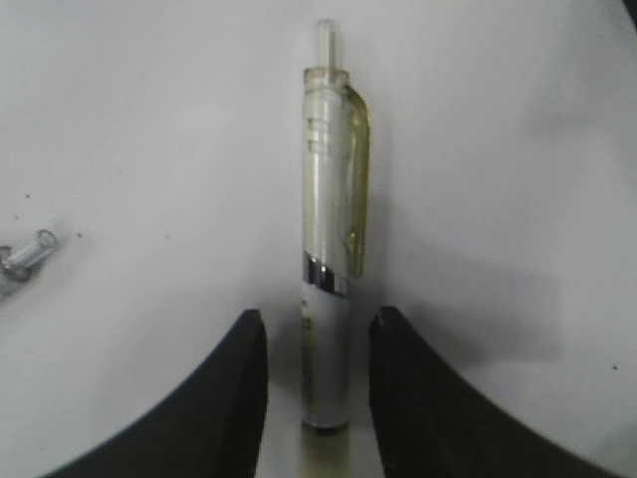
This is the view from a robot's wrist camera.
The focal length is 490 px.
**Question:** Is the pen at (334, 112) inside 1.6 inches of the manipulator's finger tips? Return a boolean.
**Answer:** false

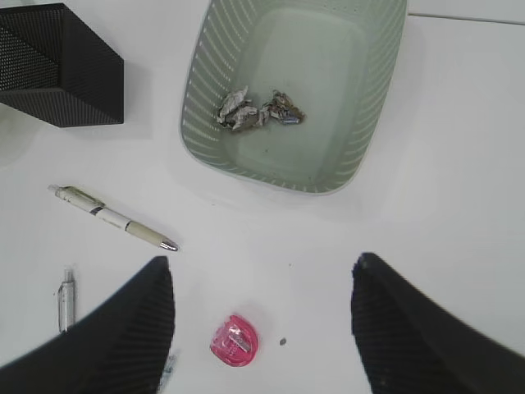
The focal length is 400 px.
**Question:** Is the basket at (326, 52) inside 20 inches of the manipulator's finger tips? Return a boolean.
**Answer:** true

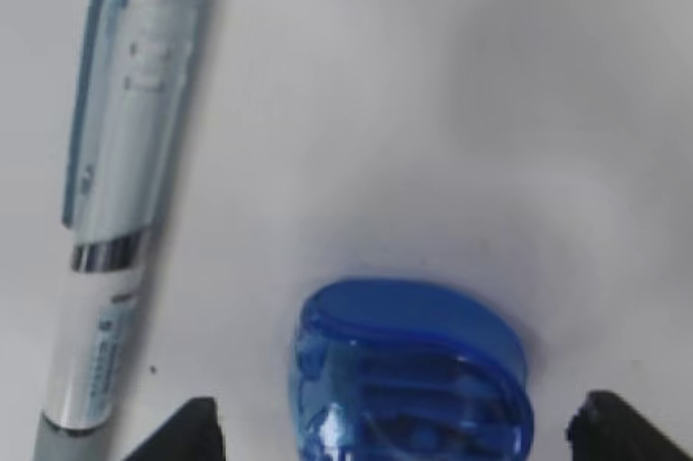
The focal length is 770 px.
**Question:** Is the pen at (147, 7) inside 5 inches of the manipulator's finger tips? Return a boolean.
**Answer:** true

